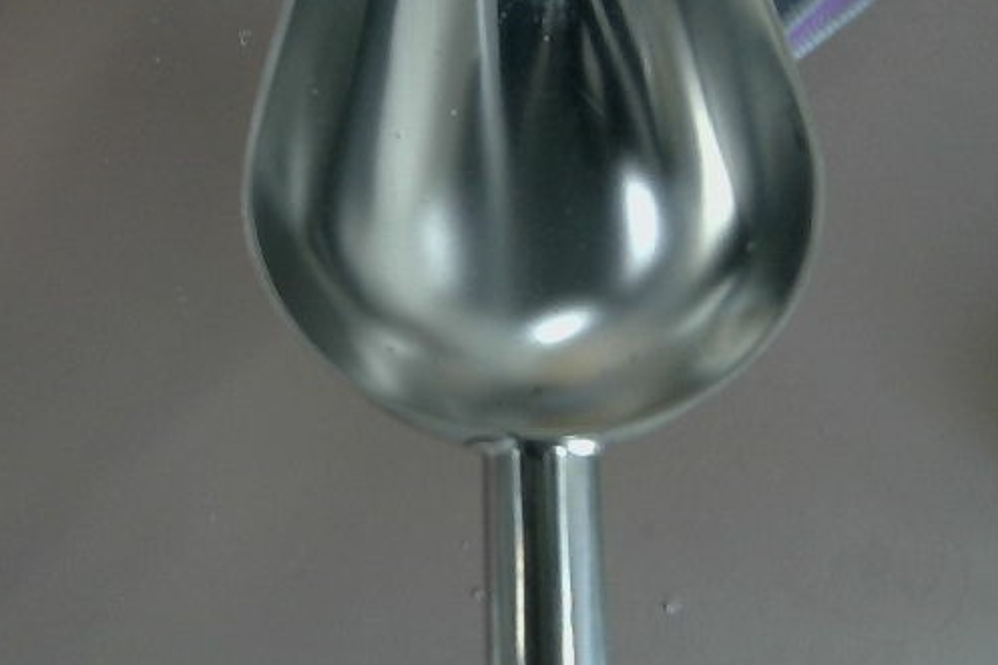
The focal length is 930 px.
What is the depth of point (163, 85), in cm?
34.2
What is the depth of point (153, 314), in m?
0.36
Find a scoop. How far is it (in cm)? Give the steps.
Location: (531, 193)
Endpoints: (270, 283), (798, 283)
Apparent size = 798 - 270 = 528 px
True size ≈ 8.7 cm
Distance from the camera = focal length · true size / apparent size = 930 · 8.7 / 528 = 15.3 cm
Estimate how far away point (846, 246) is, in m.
0.35
